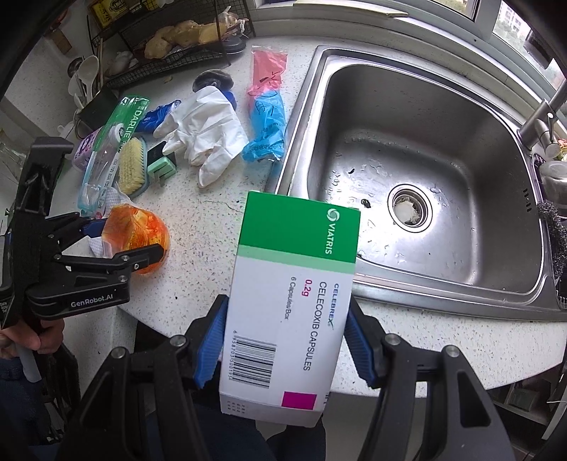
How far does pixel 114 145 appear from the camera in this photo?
8.81 inches

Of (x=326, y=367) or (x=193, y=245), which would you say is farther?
(x=193, y=245)

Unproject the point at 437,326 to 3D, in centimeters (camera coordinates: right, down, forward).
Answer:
(13.8, 7.8, 14.7)

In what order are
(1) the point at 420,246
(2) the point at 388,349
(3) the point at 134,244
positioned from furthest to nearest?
(1) the point at 420,246
(3) the point at 134,244
(2) the point at 388,349

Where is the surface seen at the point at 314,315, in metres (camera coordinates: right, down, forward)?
(0.012, 0.030, 0.082)

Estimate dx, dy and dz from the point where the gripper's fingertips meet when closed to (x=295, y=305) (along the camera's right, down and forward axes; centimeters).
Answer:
(0.3, -1.1, -4.7)

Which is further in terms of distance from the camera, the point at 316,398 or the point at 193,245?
the point at 193,245

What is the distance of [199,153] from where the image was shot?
19.7 centimetres

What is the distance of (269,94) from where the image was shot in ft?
0.672

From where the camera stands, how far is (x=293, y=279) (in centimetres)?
8.4

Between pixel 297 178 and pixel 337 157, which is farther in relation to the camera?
pixel 337 157

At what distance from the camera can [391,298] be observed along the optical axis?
0.513 feet

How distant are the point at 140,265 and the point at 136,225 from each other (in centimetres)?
3.9

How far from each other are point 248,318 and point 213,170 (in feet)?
0.529

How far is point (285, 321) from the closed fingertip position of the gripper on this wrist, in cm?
4.8

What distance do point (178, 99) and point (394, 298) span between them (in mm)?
394

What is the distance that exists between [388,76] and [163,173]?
38.5 centimetres

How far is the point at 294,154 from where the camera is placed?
0.204m

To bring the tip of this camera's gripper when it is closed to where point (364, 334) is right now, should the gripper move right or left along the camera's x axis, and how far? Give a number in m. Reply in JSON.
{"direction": "right", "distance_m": 0.030}

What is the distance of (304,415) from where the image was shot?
76 millimetres

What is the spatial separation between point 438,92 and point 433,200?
0.753 ft

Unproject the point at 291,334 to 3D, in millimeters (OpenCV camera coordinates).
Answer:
(2, 38, 80)

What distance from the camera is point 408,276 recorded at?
167mm

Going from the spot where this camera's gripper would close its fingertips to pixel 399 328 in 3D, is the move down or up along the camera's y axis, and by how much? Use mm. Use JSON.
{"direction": "down", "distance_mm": 39}

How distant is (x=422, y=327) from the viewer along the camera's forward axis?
0.149m

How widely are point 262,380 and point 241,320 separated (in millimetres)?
29

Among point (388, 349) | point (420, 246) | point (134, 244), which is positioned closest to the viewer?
point (388, 349)
